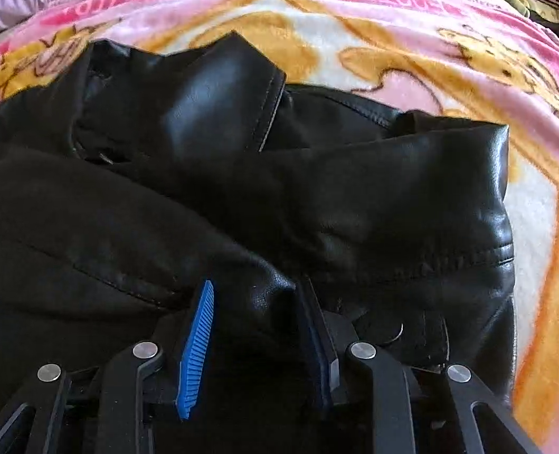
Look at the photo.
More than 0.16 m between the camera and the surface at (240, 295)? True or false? False
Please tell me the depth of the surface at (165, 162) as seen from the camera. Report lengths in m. The camera is 0.125 m from the surface at (165, 162).
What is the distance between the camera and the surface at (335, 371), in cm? Looks like 7.1 cm.
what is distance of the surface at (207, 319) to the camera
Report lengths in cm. About 9.7 cm from the camera.
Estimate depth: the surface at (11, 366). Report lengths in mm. 87 mm, roughly.
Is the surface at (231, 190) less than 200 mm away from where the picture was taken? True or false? True
